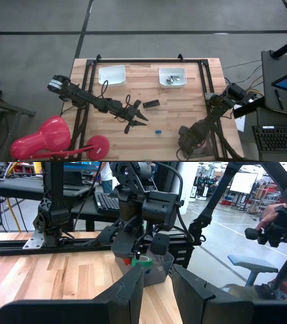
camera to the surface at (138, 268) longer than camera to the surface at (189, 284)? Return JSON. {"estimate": true}
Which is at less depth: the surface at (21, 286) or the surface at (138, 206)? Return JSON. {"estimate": "surface at (138, 206)"}
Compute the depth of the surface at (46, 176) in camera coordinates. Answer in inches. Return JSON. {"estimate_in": 15.7}
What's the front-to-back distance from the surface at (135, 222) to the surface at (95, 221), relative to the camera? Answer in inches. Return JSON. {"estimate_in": 19.1}
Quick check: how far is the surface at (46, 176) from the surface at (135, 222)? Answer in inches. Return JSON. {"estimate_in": 11.5}
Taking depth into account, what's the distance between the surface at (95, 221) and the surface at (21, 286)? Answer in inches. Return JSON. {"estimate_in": 20.2}
